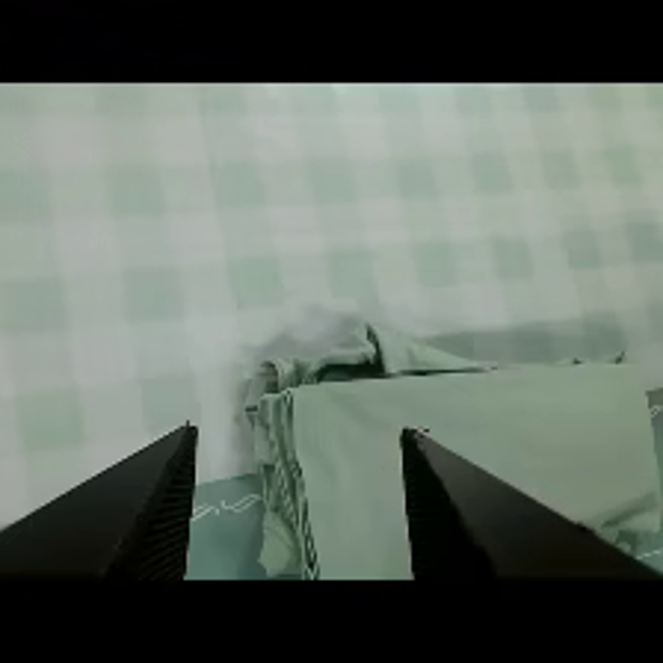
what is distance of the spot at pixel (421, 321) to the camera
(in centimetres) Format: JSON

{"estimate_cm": 56.7}

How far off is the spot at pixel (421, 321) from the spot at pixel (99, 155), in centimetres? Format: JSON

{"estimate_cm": 27.3}

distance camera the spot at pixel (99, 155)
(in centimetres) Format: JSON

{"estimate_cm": 50.6}

